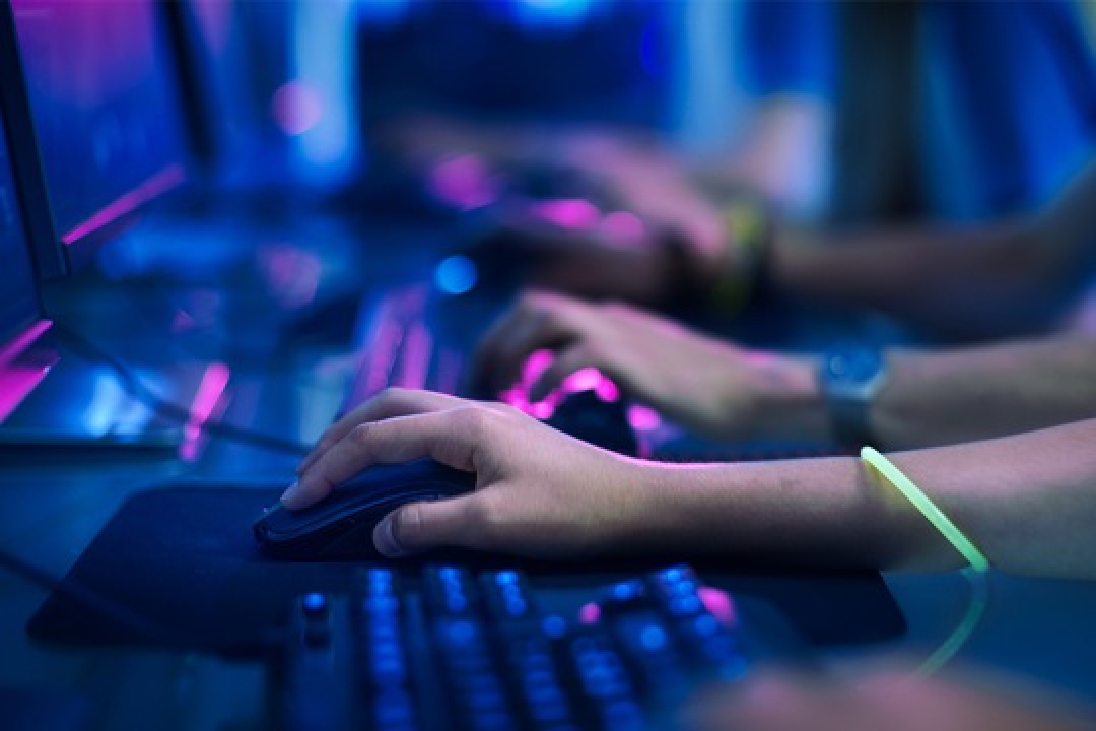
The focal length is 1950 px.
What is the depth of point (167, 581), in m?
0.859
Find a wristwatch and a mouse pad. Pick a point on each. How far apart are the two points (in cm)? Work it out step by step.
Wristwatch: at (851, 388), depth ≈ 114.9 cm
Mouse pad: at (248, 589), depth ≈ 84.7 cm
Difference in the image plane ≈ 31.9 cm
Depth difference = 114.9 - 84.7 = 30.2 cm
Total distance = √(difference in the image plane² + depth difference²) = √(31.9² + 30.2²) = 43.9 cm
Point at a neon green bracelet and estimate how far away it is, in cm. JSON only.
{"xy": [926, 508], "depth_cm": 87.5}
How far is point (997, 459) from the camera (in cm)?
90.1
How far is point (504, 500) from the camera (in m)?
0.852
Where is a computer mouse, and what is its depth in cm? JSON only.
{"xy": [356, 510], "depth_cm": 87.1}
